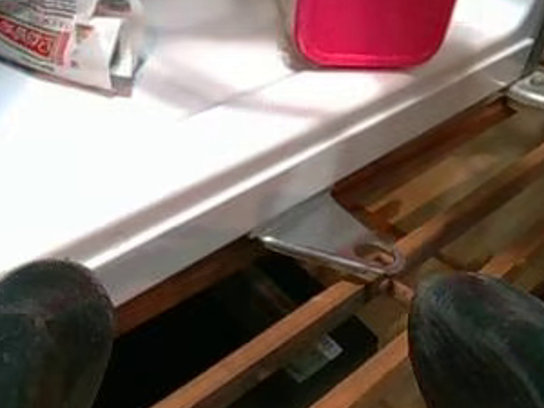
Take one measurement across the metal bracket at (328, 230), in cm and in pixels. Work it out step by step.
Physical span ≈ 4.4 cm
Edge pixels: (281, 216), (399, 253)
Span in the image = √((399 - 281)² + (253 - 216)²) = 124 px
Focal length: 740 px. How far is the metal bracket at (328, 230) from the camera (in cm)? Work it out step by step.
Distance from the camera = focal length · physical span / span in the image = 740 · 4.4 / 124 = 26.3 cm
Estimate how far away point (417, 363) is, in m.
0.100
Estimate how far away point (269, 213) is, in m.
0.260
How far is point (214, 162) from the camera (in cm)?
23.3
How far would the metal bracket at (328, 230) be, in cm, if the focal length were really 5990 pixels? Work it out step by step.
Distance from the camera = focal length · physical span / span in the image = 5990 · 4.4 / 124 = 212.5 cm
